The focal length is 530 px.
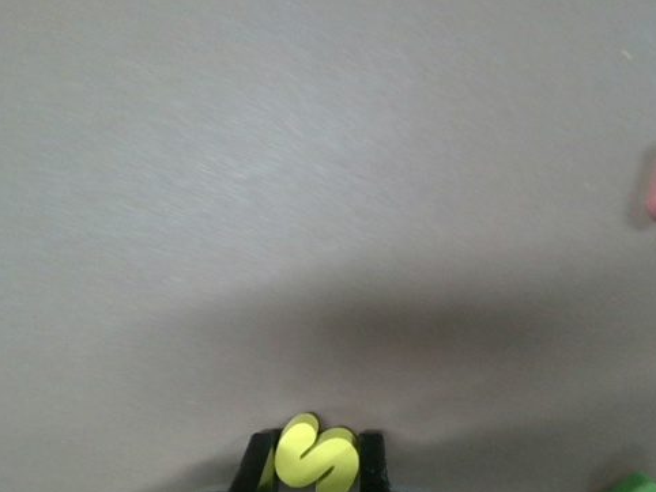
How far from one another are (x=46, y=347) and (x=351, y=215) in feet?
0.329

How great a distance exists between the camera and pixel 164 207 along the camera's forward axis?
158mm

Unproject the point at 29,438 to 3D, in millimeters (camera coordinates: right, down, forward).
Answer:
(-91, 59, 161)

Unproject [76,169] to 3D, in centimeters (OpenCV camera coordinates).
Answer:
(-7.4, -2.3, 16.0)

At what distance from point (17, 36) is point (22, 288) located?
0.246 ft

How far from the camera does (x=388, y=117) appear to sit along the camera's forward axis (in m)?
0.155

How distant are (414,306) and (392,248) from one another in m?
0.019

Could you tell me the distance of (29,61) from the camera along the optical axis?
0.525 feet

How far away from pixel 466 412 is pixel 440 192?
0.066 m

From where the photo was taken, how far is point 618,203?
152 mm

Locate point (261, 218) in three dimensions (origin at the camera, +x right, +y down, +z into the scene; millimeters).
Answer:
(-19, -8, 157)

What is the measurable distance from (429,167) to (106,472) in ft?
0.440

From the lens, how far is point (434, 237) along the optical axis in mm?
155

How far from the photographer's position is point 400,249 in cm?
15.5

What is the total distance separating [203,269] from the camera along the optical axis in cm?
15.8

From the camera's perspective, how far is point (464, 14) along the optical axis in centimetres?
15.4

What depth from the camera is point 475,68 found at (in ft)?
0.504

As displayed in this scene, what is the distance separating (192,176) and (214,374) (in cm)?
6.0
